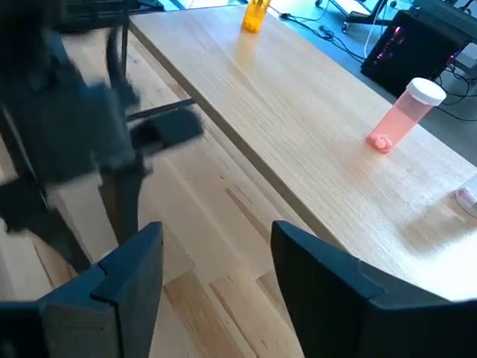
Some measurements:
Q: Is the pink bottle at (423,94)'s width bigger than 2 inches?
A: No.
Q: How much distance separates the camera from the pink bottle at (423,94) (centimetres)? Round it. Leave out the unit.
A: 24
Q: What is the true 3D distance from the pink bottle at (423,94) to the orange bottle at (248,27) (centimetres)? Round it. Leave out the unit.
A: 21
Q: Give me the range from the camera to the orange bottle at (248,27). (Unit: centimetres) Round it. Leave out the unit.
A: 38
